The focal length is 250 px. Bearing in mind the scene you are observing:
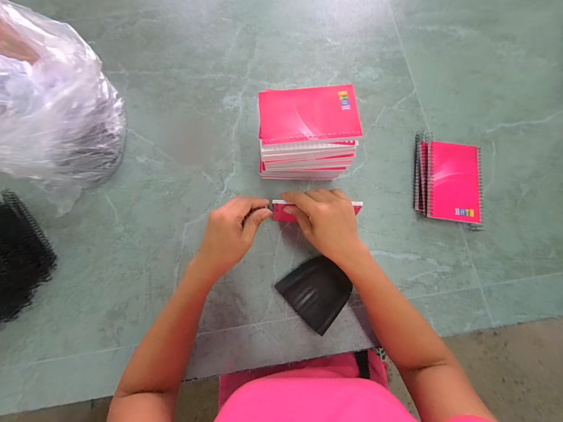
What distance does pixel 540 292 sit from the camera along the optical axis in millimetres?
409

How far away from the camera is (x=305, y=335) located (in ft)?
1.305

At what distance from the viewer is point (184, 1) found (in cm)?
54.6

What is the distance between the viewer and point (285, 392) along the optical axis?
0.284 meters

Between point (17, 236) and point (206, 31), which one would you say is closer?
point (17, 236)

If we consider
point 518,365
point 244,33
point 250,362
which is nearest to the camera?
point 250,362

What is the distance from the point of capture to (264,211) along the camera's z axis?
342mm

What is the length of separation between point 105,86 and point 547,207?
31.32 inches

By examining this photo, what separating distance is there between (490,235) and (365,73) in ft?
1.245

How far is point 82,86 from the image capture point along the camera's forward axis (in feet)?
1.220

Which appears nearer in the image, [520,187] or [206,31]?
[520,187]

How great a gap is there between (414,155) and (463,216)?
0.440ft

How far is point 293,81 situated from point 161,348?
50.3cm

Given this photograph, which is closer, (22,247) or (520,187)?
(22,247)

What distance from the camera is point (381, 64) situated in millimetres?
502

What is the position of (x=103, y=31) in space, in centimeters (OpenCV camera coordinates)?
(-38.7, -38.8, 53.5)

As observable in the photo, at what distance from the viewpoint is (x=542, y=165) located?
446 millimetres

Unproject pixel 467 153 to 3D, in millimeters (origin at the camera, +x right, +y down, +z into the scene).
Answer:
(318, -99, 422)

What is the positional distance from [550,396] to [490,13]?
1748mm

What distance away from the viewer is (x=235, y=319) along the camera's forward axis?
1.328 feet

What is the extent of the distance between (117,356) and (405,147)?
616 millimetres

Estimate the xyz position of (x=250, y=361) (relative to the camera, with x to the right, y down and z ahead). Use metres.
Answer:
(-0.049, 0.238, 0.390)

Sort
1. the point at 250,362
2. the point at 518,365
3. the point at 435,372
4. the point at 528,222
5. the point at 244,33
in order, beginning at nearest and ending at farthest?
the point at 435,372 → the point at 250,362 → the point at 528,222 → the point at 244,33 → the point at 518,365
